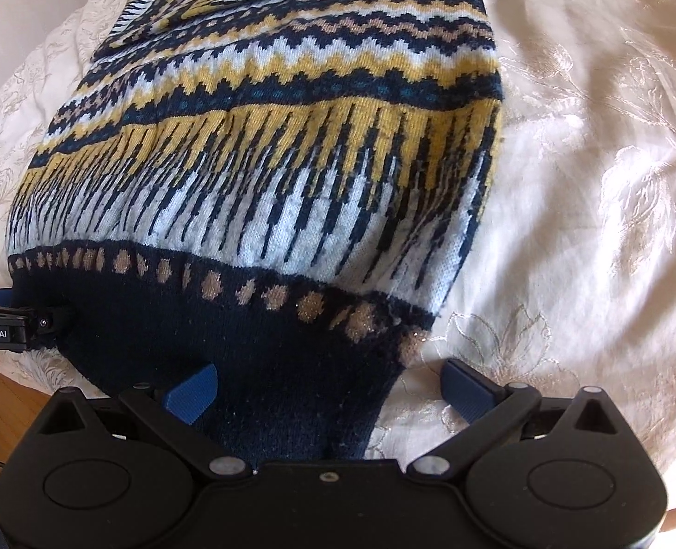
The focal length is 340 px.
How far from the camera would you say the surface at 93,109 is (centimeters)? 22.5 cm.
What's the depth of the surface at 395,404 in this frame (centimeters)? 12.0 cm.
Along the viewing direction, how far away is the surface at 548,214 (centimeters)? 11.9 cm.
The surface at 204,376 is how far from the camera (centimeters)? 11.4 cm.
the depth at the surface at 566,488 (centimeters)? 4.1 cm.
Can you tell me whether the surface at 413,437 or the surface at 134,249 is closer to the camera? The surface at 413,437.
